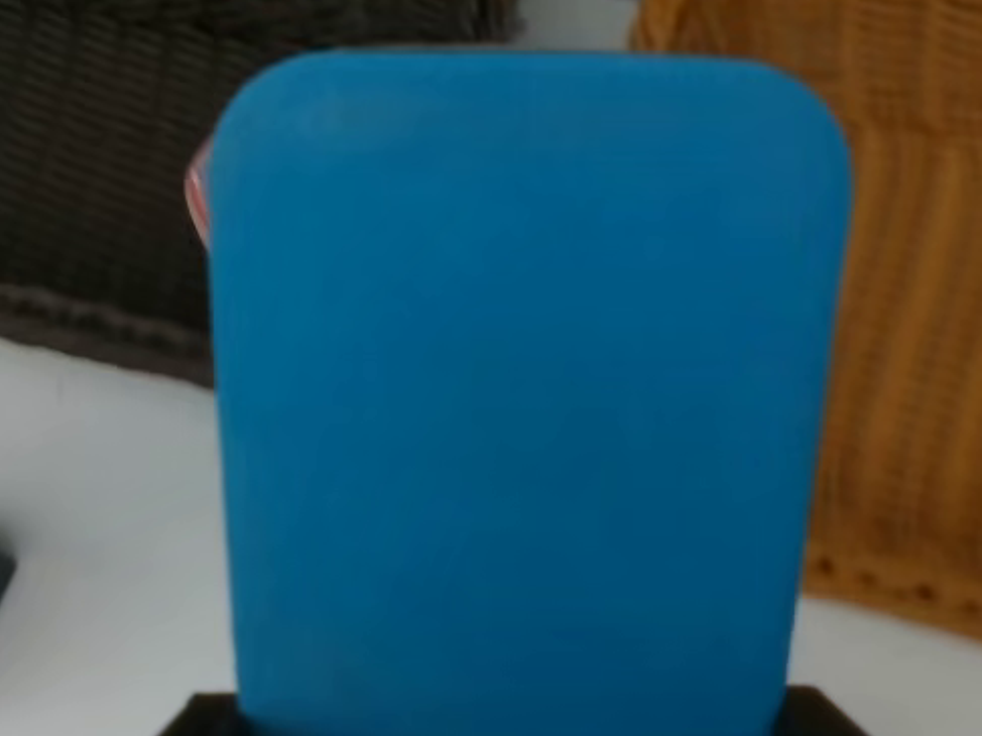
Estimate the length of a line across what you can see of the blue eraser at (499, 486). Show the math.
True span ≈ 4.9 cm
Edges: (224, 486), (809, 486)
Span in the image = 809 − 224 = 585 px
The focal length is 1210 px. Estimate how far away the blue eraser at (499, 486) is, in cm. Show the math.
Depth = focal length × true span / span in the image = 1210 × 4.9 / 585 = 10.1 cm
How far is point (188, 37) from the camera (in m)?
0.477
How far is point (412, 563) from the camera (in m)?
0.102
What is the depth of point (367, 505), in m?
0.101
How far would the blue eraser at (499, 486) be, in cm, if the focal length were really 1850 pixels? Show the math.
Depth = focal length × true span / span in the image = 1850 × 4.9 / 585 = 15.5 cm
